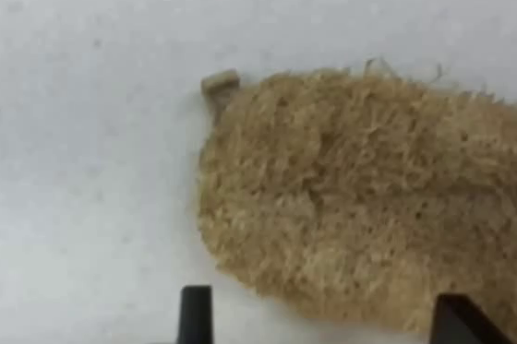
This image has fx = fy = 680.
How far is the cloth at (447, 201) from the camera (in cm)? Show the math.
Actual size: about 6.9 cm
Endpoints: (422, 337), (469, 91)
Apparent size = sqrt((469 - 422)^2 + (337 - 91)^2) = 250 px
Depth = focal length * actual size / apparent size = 680 * 6.9 / 250 = 18.8 cm
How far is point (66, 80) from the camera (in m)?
0.19
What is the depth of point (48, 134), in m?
0.20
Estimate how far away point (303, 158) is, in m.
0.18
